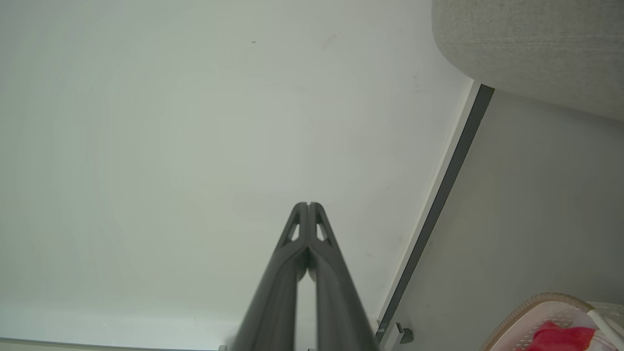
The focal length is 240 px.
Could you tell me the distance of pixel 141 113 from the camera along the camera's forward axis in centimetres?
56.2

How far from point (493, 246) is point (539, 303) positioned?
0.28 m

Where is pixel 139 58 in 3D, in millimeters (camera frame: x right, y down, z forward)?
(-373, -296, 504)

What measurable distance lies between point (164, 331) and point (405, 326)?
101.0 cm

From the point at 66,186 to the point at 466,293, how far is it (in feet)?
3.75

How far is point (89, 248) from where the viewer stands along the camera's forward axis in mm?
749

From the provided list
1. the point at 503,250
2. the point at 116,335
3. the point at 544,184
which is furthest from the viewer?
the point at 116,335

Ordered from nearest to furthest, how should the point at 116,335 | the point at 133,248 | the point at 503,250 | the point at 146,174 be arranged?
1. the point at 503,250
2. the point at 146,174
3. the point at 133,248
4. the point at 116,335

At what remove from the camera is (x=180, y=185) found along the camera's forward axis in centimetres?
66.7

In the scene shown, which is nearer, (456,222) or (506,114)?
(506,114)

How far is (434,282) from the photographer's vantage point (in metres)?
0.78

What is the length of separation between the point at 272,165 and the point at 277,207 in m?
0.14

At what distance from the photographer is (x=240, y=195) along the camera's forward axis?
698 mm

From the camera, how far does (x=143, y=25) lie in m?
0.47

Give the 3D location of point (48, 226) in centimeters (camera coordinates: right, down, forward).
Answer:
(-80.6, 9.9, 69.3)

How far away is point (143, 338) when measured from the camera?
1.03 m

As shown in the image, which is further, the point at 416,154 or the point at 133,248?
the point at 133,248

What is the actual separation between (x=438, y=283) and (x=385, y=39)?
0.72 meters

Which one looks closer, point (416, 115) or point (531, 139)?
point (531, 139)

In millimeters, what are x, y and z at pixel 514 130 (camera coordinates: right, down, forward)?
(463, -145, 530)

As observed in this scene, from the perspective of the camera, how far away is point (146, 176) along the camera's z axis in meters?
0.64

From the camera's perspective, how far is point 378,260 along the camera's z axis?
34.20 inches

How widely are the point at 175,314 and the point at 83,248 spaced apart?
418 millimetres
